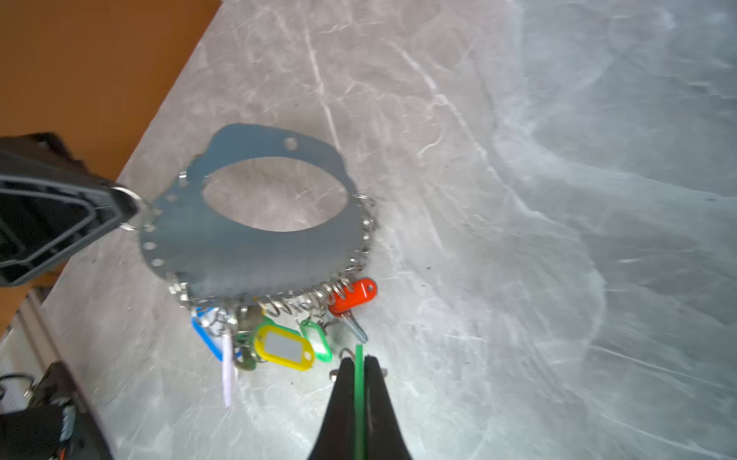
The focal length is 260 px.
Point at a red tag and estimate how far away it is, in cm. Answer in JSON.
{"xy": [364, 286], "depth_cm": 24.5}
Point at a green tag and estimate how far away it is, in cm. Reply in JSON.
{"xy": [313, 332], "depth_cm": 22.3}
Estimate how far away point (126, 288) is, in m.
0.394
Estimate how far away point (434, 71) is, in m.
0.302
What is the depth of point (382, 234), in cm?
26.5
